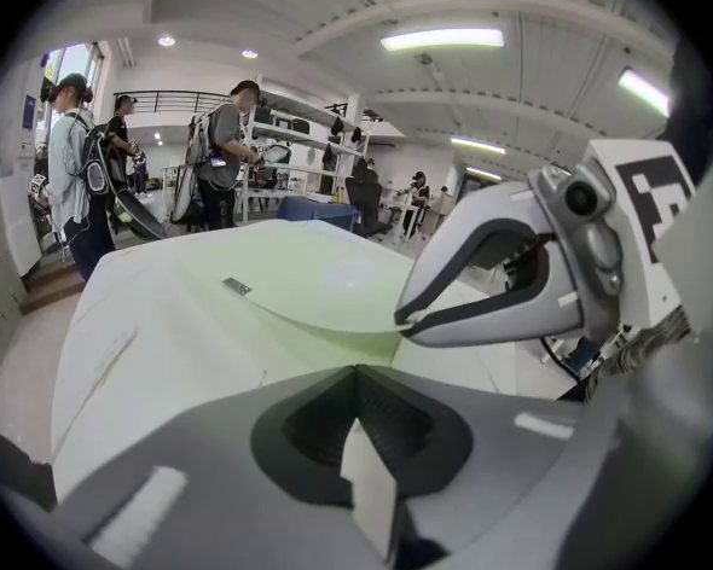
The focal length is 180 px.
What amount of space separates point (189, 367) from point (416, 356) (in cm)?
24.8

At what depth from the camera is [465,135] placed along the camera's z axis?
11.206 ft

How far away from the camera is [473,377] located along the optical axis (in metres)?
0.195

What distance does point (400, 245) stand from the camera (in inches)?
137.42

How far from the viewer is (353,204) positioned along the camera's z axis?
216.4cm

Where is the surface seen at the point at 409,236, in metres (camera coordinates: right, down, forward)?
(1.153, -1.067, 3.846)

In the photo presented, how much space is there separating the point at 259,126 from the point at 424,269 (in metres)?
2.387

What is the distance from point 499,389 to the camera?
0.181 metres

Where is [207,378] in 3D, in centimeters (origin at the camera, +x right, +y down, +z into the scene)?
(-13.6, 8.7, 12.8)

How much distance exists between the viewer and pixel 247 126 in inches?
56.98

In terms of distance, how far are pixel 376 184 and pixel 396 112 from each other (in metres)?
3.188

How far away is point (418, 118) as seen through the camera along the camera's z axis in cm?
332.4

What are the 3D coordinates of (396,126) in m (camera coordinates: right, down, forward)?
(1.054, -3.992, 3.665)

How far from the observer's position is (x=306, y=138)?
6.275 ft

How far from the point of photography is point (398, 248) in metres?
3.292

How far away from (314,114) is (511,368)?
10.508ft
